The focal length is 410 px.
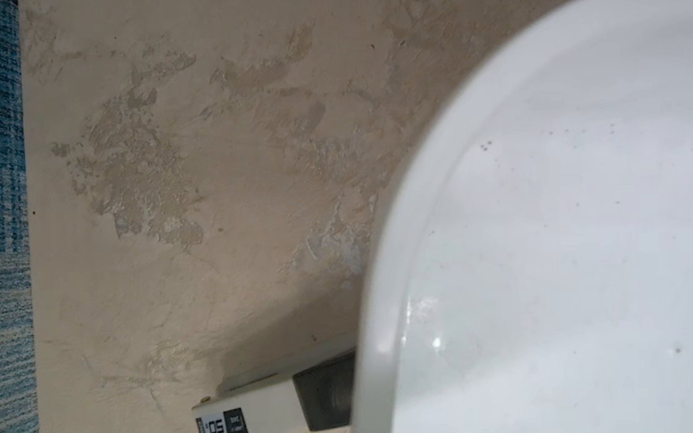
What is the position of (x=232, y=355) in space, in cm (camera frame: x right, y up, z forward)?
(-7.1, -8.3, 26.0)

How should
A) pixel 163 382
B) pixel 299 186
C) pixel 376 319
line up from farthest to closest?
pixel 163 382 → pixel 299 186 → pixel 376 319

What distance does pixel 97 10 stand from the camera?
0.307 metres

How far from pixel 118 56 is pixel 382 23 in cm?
19.0

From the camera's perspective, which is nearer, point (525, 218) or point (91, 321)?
point (525, 218)

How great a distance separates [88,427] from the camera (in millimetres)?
303

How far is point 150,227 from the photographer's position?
0.937ft

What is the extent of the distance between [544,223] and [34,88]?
375 mm

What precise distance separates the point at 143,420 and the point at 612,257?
0.988ft

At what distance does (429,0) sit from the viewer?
0.223 meters

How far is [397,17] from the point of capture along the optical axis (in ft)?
0.752

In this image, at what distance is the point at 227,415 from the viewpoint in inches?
8.36

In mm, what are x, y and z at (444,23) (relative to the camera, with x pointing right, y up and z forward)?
(53, 96, 220)

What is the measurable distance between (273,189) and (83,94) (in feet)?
0.553

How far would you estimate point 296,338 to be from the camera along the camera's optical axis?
0.801ft

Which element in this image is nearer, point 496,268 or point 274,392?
point 496,268

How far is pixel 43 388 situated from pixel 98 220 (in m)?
0.135

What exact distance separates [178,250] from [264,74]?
4.75 inches

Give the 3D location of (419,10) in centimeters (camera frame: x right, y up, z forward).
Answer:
(4.0, 10.4, 22.5)

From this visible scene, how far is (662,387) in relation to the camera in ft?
0.414

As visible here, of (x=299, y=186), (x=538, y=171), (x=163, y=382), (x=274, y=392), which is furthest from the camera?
(x=163, y=382)

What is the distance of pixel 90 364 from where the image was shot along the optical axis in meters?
0.303

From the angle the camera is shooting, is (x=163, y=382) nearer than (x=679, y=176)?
No
